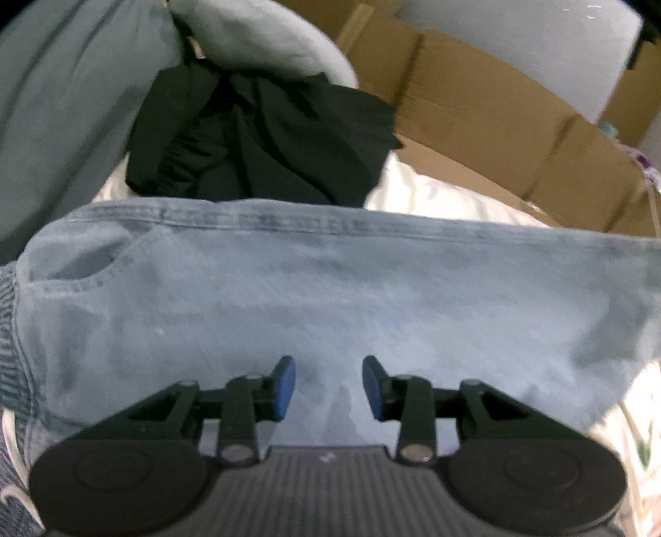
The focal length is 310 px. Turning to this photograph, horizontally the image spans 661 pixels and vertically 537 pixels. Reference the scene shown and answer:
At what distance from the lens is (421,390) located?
0.089m

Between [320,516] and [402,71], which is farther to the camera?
[402,71]

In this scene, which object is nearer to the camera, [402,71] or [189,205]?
[189,205]

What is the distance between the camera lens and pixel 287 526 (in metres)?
0.039

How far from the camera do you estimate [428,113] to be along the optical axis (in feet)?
1.583

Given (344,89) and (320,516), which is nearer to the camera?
(320,516)

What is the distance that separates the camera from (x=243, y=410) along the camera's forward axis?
0.077 metres

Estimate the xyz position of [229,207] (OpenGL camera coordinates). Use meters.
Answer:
(-0.064, 0.053, -0.196)

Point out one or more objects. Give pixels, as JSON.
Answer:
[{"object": "jeans", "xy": [331, 298]}]

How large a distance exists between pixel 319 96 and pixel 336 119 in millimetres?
30

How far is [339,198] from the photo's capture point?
246 millimetres

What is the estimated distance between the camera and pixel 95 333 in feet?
0.504

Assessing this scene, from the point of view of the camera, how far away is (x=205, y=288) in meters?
0.185

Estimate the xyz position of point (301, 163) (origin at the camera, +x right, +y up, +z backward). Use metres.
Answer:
(-0.019, 0.099, -0.235)

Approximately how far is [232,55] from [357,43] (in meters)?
0.301

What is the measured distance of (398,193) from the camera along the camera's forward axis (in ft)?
0.942

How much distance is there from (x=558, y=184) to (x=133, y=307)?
2.143 feet

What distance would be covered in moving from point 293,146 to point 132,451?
23.9 centimetres
